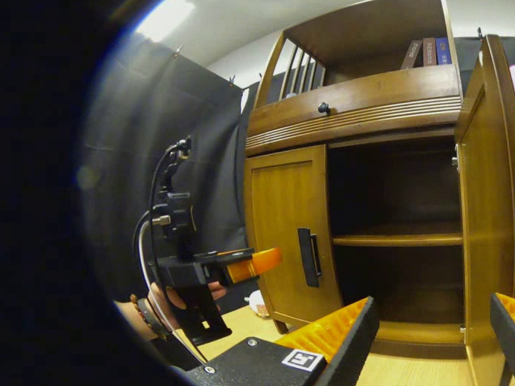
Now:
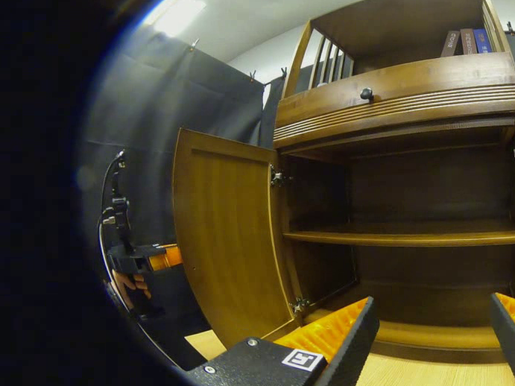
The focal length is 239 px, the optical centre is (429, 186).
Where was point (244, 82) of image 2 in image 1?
[224, 87]
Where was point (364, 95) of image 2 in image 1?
[321, 108]
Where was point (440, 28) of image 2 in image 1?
[406, 37]
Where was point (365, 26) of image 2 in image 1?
[335, 36]
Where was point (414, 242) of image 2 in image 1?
[365, 242]
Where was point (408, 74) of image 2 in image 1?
[364, 88]
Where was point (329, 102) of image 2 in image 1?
[294, 113]
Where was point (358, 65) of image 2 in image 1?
[330, 72]
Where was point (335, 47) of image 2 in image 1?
[307, 55]
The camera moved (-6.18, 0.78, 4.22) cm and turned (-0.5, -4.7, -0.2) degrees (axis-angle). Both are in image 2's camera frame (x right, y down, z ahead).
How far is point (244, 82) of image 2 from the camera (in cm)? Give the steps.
Same point in image 1: (224, 87)
Lens distortion: too large to triangulate
Depth ≈ 95.6 cm
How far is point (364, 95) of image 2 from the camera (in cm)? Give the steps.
Same point in image 1: (321, 108)
Lens distortion: too large to triangulate
Depth ≈ 40.8 cm
